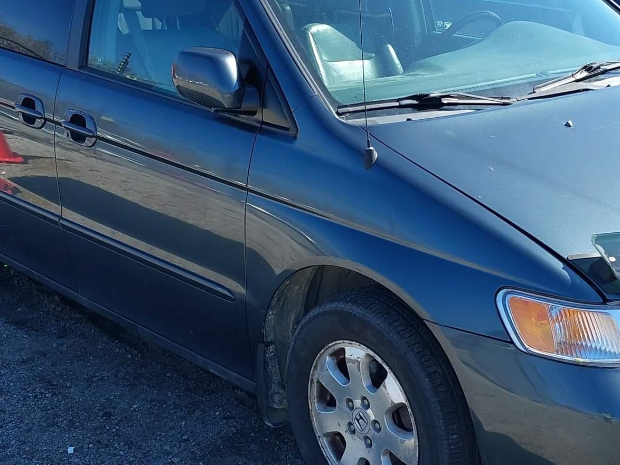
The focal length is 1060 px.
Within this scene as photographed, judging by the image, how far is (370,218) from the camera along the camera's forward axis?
10.1ft

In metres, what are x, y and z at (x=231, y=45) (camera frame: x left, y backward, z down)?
(0.27, -3.61, -0.64)

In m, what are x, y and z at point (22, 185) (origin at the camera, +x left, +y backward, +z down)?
(1.24, -4.63, -0.20)

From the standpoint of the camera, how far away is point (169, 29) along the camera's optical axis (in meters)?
3.86

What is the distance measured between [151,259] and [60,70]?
0.90m

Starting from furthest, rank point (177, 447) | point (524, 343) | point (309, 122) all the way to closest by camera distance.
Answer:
point (177, 447), point (309, 122), point (524, 343)

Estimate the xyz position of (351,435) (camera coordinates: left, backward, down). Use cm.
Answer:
(-13, -329, 63)

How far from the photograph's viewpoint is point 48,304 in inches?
214

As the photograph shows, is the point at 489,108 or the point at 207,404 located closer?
the point at 489,108

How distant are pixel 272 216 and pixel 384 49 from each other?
0.74 metres

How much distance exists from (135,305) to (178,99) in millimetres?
874

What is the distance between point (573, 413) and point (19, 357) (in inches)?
114

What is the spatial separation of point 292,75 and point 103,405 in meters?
1.70

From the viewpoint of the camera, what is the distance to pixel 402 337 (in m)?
2.99

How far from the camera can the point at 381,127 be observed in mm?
3266

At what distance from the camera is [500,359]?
2780 mm

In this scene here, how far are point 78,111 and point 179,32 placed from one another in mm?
583

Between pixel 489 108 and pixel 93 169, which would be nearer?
pixel 489 108

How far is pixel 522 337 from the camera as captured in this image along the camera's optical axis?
9.03ft

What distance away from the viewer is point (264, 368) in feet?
11.8

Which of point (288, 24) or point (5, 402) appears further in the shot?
point (5, 402)

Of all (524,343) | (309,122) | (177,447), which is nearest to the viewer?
(524,343)

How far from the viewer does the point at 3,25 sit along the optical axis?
4.65m
